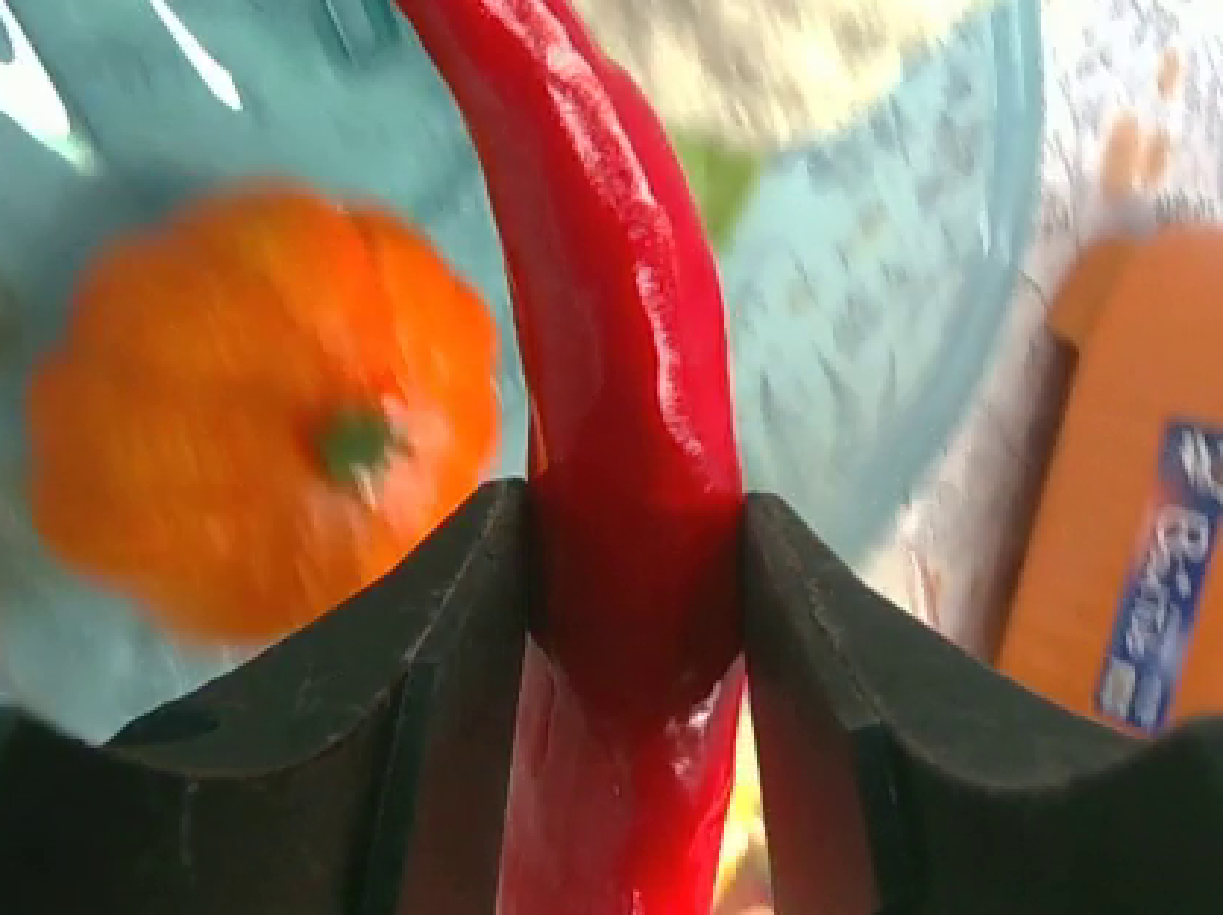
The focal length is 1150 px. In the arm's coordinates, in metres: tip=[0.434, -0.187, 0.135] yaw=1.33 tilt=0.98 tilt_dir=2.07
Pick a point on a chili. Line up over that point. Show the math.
Chili: at (611, 332)
Where the gripper would land: (394, 427)
Offset right in the picture: about -0.012 m (measured in the arm's xy plane; from this camera angle, the point appears right of the landing spot)
Offset up in the picture: about 0.027 m
Picture right, in the arm's axes = (cos(yaw), sin(yaw)) = (cos(1.33), sin(1.33)) = (0.238, 0.971)
Picture up, in the arm's axes = (-sin(yaw), cos(yaw)) = (-0.971, 0.238)
Move = offset right * picture right + offset up * picture up = -0.012 * (0.238, 0.971) + 0.027 * (-0.971, 0.238) = (-0.029, -0.005) m
Goal = tip + move = (0.434, -0.187) + (-0.029, -0.005) = (0.405, -0.192) m
Distance to move = sqrt((-0.029)^2 + (-0.005)^2) = 0.029 m
Lined up before the move (within 0.02 m)? 0.029 >= 0.02, so no
